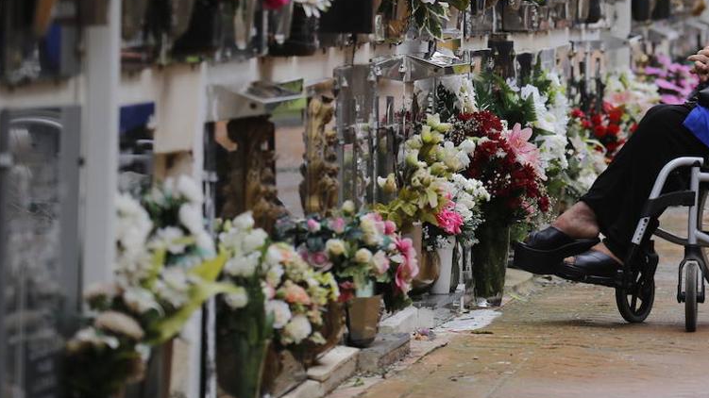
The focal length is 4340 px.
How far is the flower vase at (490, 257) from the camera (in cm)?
1775.0
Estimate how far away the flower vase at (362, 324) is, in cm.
1421.9
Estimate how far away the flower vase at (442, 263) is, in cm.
1728.1
